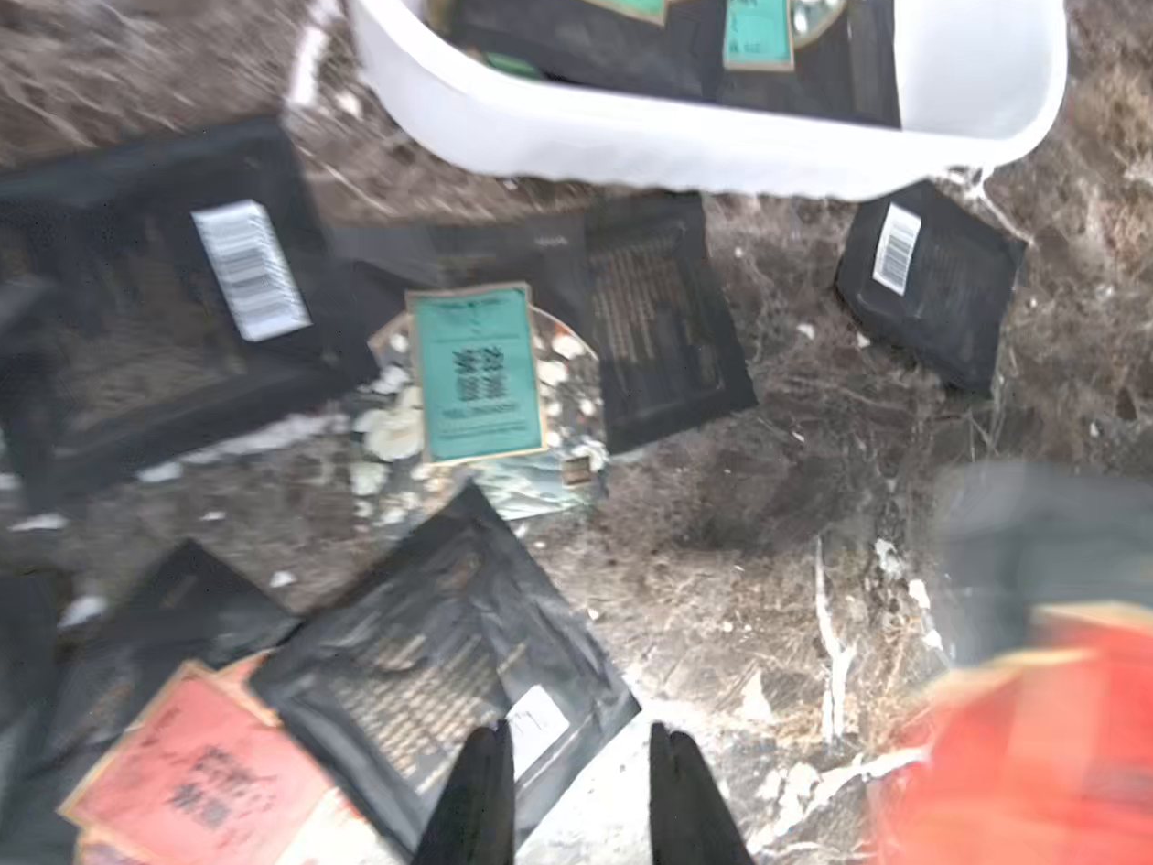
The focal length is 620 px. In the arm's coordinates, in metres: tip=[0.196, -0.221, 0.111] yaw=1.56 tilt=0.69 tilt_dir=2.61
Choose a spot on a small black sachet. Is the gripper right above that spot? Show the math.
Small black sachet: pixel (927, 267)
Spot straight below the gripper: (473, 626)
Error right in the picture ≈ 0.193 m
Error up in the picture ≈ 0.128 m
Picture right, in the arm's axes = (cos(yaw), sin(yaw)) = (cos(1.56), sin(1.56)) = (0.011, 1.000)
Picture up, in the arm's axes = (-sin(yaw), cos(yaw)) = (-1.000, 0.011)
Move = error right × picture right + error up × picture up = 0.193 × (0.011, 1.000) + 0.128 × (-1.000, 0.011) = (-0.126, 0.194) m
Goal = tip + move = (0.196, -0.221) + (-0.126, 0.194) = (0.070, -0.027) m
Length of the move = √((-0.126)² + 0.194²) = 0.231 m
Lined up (within 0.02 m)? 0.231 ≥ 0.02, so no
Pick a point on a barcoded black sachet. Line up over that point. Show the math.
Barcoded black sachet: pixel (140, 278)
Spot straight below the gripper: (473, 626)
Error right in the picture ≈ -0.090 m
Error up in the picture ≈ 0.091 m
Picture right, in the arm's axes = (cos(yaw), sin(yaw)) = (cos(1.56), sin(1.56)) = (0.011, 1.000)
Picture up, in the arm's axes = (-sin(yaw), cos(yaw)) = (-1.000, 0.011)
Move = error right × picture right + error up × picture up = -0.090 × (0.011, 1.000) + 0.091 × (-1.000, 0.011) = (-0.092, -0.089) m
Goal = tip + move = (0.196, -0.221) + (-0.092, -0.089) = (0.104, -0.310) m
Length of the move = √((-0.092)² + (-0.089)²) = 0.128 m
Lined up to begin with (within 0.02 m)? 0.128 ≥ 0.02, so no
